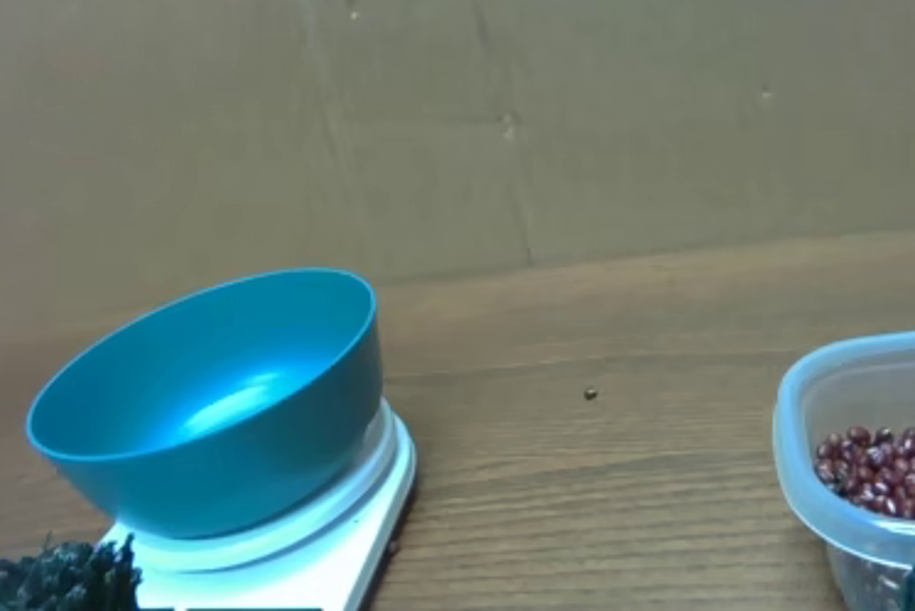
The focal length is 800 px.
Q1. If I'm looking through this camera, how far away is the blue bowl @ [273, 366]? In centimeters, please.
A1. 45.7 cm

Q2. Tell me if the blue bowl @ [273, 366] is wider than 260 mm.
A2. no

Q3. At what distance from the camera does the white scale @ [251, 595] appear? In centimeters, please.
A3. 34.2 cm

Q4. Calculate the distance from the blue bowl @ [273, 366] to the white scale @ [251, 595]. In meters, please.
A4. 0.147 m

